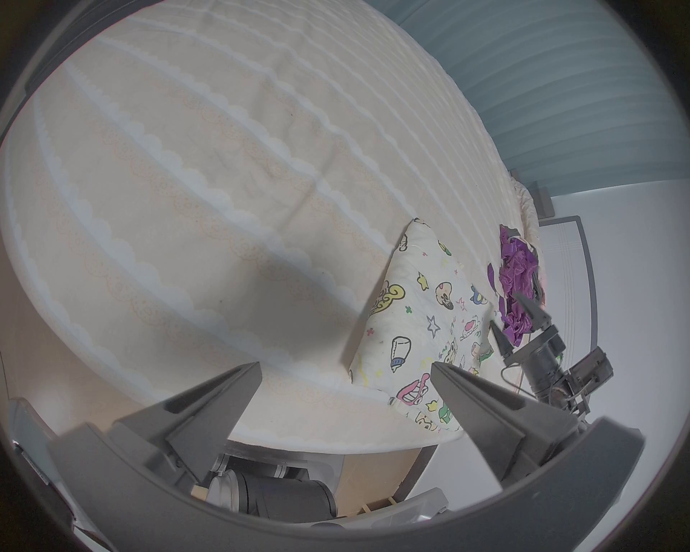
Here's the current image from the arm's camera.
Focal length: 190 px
<question>Can you tell me which is farther away, the spot at pixel (223,418) or the spot at pixel (329,147)?</question>
<answer>spot at pixel (329,147)</answer>
<question>Can you tell me which is farther away, the spot at pixel (335,114) or the spot at pixel (307,294)?</question>
<answer>spot at pixel (335,114)</answer>
<question>Can you tell me which is farther away, the spot at pixel (415,288) or the spot at pixel (256,415)?</question>
<answer>spot at pixel (415,288)</answer>
<question>Range to the spot at pixel (269,230), in cm?</question>
<answer>14.4</answer>
<question>Measure how far the spot at pixel (269,230) and the spot at pixel (307,294) are from each other. Give it in cm.</question>
<answer>6.2</answer>
<question>Can you measure the spot at pixel (335,114) to the spot at pixel (415,288), in cm?</question>
<answer>22.8</answer>
<question>what's the real distance the spot at pixel (256,415) to the spot at pixel (329,147)
Give it in cm.</question>
<answer>27.0</answer>
